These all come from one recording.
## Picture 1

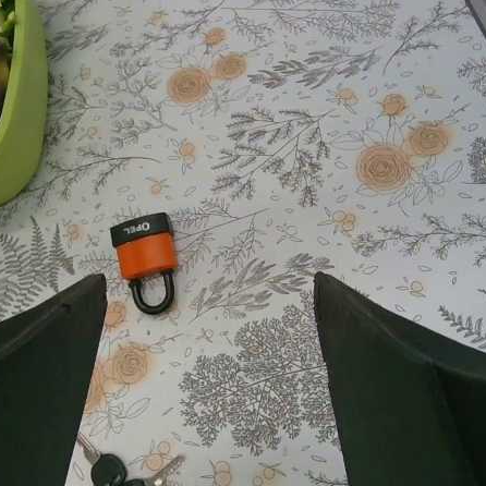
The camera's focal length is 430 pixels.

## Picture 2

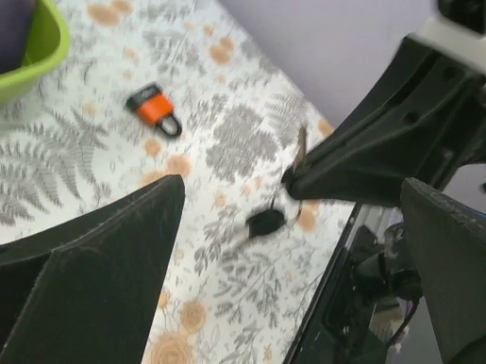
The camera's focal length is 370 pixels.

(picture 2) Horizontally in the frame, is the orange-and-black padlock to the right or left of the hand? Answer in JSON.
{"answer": "left"}
